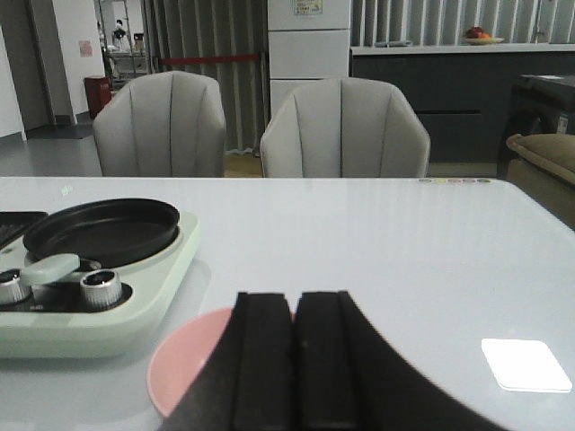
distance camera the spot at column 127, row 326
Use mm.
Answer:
about 377 mm
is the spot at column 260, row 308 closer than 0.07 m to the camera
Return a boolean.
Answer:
false
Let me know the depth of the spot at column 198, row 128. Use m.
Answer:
about 1.598 m
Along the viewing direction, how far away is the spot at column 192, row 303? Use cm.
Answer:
about 50.1 cm
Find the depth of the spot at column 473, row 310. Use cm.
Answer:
about 47.9 cm
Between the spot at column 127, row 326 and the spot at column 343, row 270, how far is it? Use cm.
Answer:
about 28.0 cm
